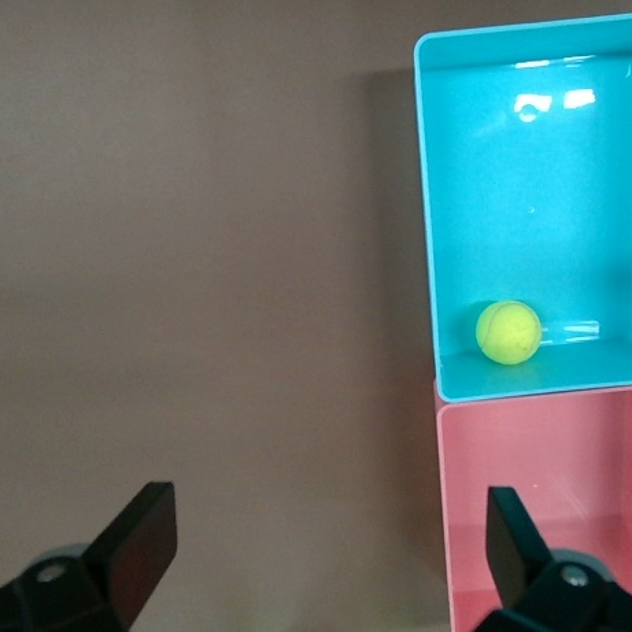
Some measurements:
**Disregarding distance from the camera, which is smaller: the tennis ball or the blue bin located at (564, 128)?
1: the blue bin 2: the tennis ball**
2

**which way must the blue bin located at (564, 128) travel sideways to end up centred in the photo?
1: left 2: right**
1

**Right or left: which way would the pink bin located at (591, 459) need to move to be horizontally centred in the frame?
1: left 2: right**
1

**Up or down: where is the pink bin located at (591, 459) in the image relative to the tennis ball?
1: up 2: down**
2

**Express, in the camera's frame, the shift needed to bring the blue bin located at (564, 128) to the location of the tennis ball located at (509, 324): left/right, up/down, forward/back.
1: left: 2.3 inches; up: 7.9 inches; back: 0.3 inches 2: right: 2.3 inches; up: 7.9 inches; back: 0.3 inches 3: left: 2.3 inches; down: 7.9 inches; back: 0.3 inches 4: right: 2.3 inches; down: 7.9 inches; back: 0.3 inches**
3

